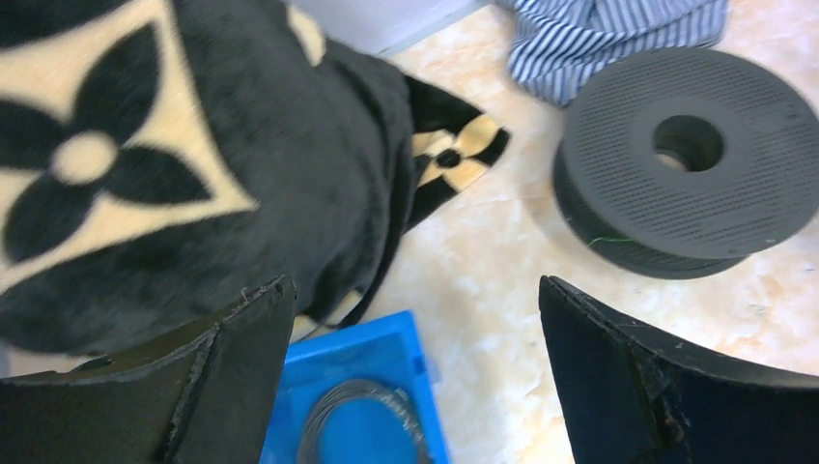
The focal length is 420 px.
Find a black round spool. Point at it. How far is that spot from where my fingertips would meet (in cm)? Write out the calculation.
Where the fingertips would meet: at (416, 286), depth ≈ 14.9 cm
Black round spool: at (687, 174), depth ≈ 33.1 cm
Forward = object depth − fingertip depth = 33.1 − 14.9 = 18.2 cm
Right of the fingertips ≈ 21.7 cm
Down from the fingertips ≈ -6.5 cm
Distance = √(forward² + right² + down²) = √(18.2² + 21.7² + (-6.5)²) = 29.1 cm
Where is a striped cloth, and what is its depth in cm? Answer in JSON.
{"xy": [578, 34], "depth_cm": 41.9}
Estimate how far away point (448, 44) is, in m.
0.50
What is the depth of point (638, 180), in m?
0.33
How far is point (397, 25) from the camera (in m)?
0.52
